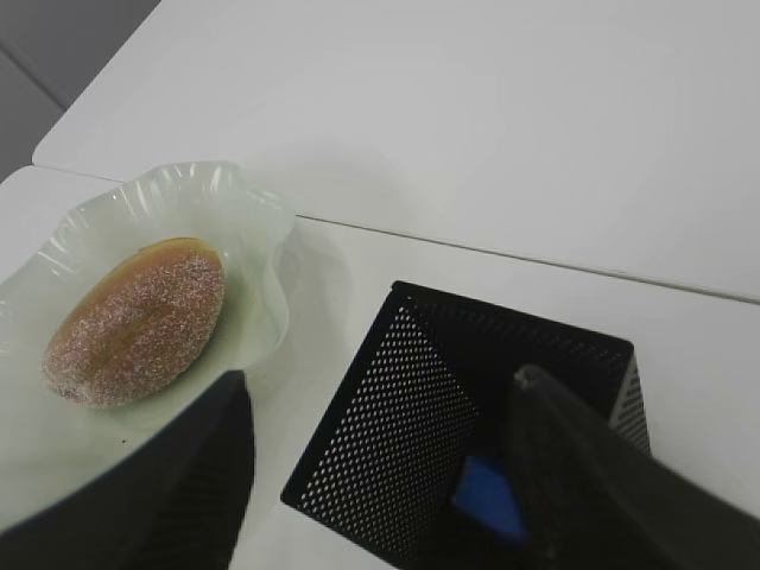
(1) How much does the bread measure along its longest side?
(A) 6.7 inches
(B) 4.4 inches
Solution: (B) 4.4 inches
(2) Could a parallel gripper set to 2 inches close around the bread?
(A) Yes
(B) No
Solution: (B) No
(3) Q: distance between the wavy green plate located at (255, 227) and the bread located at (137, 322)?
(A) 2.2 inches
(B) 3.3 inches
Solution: (B) 3.3 inches
